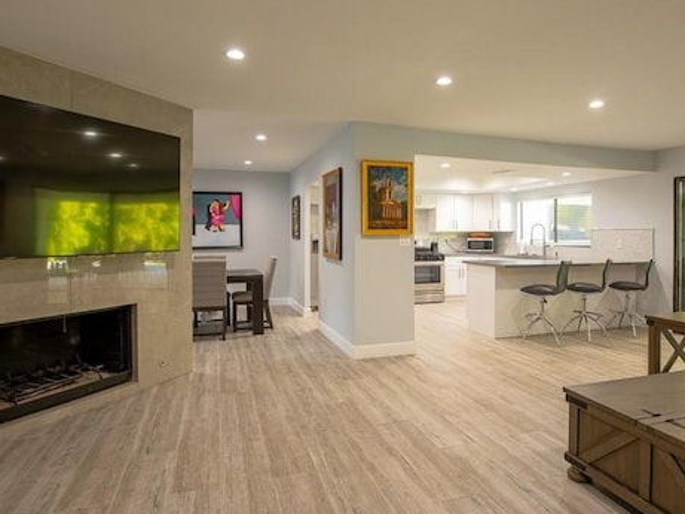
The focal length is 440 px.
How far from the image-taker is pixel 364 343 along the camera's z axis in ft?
15.0

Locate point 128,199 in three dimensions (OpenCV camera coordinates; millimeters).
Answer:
(-1630, -441, 3343)

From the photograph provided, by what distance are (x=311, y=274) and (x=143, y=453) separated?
181 inches

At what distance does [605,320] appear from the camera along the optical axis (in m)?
6.01

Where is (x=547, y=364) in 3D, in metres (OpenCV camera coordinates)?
(2.04, 1.06, 4.32)

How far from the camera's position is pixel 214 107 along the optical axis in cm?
393

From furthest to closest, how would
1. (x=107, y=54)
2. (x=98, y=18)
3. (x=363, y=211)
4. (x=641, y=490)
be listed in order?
1. (x=363, y=211)
2. (x=107, y=54)
3. (x=98, y=18)
4. (x=641, y=490)

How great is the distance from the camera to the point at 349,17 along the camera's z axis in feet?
7.46

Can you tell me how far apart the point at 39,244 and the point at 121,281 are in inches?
29.5

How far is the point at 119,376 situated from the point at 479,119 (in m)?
4.02

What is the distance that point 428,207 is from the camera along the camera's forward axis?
8.82 metres

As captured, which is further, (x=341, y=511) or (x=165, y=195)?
(x=165, y=195)

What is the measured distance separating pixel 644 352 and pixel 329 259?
3676 millimetres

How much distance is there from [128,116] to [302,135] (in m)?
2.02

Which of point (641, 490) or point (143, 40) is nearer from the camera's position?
point (641, 490)

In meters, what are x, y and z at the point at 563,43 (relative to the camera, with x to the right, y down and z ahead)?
(1.35, -1.30, 2.57)

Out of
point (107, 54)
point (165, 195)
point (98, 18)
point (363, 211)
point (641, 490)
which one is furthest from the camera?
point (363, 211)

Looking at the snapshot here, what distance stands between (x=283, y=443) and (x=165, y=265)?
6.28ft

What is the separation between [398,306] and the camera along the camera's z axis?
15.3 ft

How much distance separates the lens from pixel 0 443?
277cm

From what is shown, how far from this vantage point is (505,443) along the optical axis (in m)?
2.70

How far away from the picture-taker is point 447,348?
4.95 metres

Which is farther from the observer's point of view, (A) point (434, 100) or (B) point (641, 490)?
(A) point (434, 100)
